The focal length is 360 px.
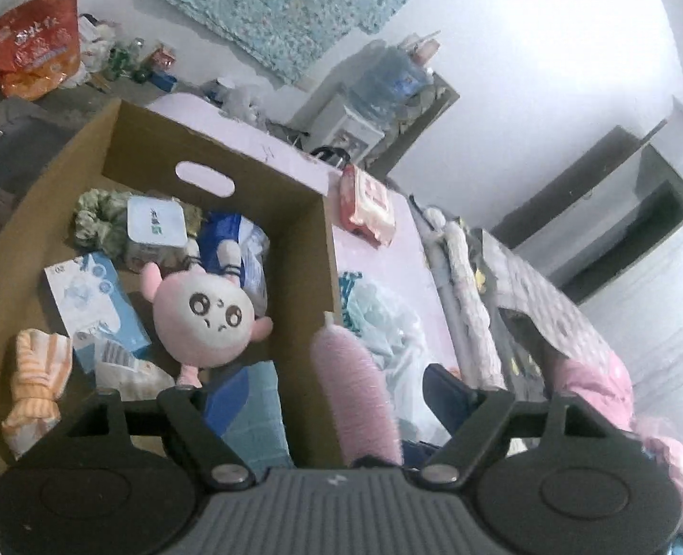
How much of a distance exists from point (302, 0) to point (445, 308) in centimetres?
149.6

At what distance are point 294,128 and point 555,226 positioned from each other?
7.093ft

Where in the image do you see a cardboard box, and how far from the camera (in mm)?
(327, 247), 367 mm

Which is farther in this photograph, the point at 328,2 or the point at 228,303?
the point at 328,2

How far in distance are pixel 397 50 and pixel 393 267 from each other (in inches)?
51.69

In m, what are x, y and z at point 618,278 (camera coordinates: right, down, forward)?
(2.148, -0.012, 2.143)

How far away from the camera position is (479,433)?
0.072m

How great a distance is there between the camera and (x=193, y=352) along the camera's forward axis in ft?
0.887

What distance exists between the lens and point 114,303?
0.865 feet

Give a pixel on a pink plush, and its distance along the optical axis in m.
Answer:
[208,320], 0.270 m

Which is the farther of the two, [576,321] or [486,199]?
[486,199]

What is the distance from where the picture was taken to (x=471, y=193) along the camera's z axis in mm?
2294

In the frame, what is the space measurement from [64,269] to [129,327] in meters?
0.084

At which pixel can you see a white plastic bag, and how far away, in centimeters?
(380, 323), 36.8 centimeters

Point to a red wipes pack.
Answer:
[368,205]

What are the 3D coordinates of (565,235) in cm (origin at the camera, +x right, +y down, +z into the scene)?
(193.5, -37.2, 262.3)

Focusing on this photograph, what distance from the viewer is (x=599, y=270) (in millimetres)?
2968

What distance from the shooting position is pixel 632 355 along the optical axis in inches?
73.27

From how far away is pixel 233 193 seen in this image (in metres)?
0.404

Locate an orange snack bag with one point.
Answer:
[31, 42]

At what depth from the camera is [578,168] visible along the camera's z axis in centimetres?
211.6

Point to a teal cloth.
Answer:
[256, 410]

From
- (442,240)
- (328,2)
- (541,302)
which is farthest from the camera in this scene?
(328,2)
